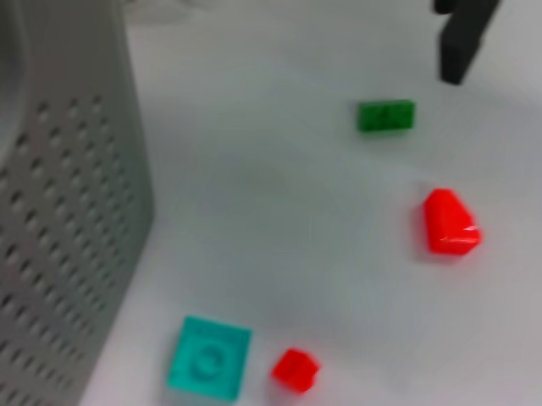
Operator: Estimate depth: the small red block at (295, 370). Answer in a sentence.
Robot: The camera's distance to the small red block at (295, 370) comes out to 22.8 cm.
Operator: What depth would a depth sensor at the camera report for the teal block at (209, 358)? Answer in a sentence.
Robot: Relative to the camera, the teal block at (209, 358) sits at a depth of 23.3 cm.
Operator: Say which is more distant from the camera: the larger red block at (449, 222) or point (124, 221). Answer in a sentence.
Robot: Of the larger red block at (449, 222) and point (124, 221), the one with the larger depth is the larger red block at (449, 222).
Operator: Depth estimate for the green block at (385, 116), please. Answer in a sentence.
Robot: Along the camera's viewing axis, the green block at (385, 116) is 30.2 cm out.
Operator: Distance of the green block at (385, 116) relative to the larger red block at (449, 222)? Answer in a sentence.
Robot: The segment joining the larger red block at (449, 222) and the green block at (385, 116) has a length of 7.5 cm.
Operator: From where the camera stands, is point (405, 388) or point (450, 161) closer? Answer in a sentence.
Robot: In the comparison between point (405, 388) and point (450, 161), the closer to the camera is point (405, 388).
